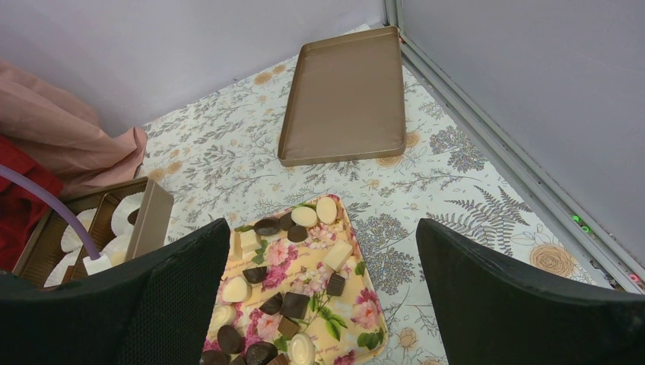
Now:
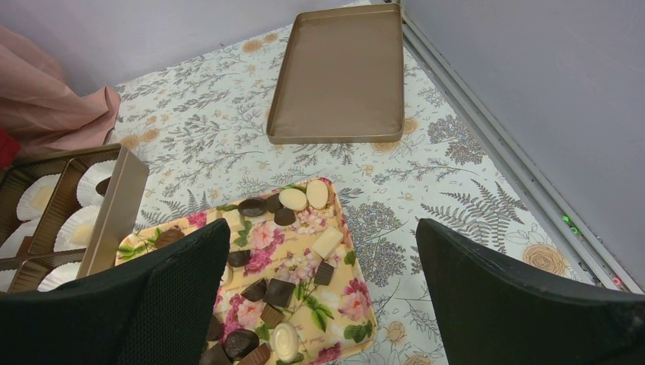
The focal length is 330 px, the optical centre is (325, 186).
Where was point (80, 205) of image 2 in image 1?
[114, 235]
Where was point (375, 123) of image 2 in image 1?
[379, 139]
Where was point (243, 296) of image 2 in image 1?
[261, 311]
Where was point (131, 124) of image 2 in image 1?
[157, 158]
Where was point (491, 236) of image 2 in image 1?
[497, 240]
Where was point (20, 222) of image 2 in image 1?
[64, 253]
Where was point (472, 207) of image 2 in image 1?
[477, 213]
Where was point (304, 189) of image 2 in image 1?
[314, 207]
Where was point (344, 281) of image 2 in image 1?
[355, 291]
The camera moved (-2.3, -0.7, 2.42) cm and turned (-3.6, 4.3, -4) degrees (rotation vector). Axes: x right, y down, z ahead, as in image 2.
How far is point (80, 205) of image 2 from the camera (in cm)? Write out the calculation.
In image 1: (114, 235)
Lens distortion: small
Corrected for the turn = (114, 235) rotated by (3.6, -4.3, 4) degrees = (76, 200)
Shift in y = 200 - 205 = -5 px, too small to triangulate
Estimated depth ≈ 48.5 cm
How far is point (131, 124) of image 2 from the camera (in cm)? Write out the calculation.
In image 1: (157, 158)
Lens distortion: small
Corrected for the turn = (157, 158) rotated by (3.6, -4.3, 4) degrees = (126, 122)
Shift in x = 126 - 131 = -5 px, too small to triangulate
Estimated depth ≈ 58.1 cm
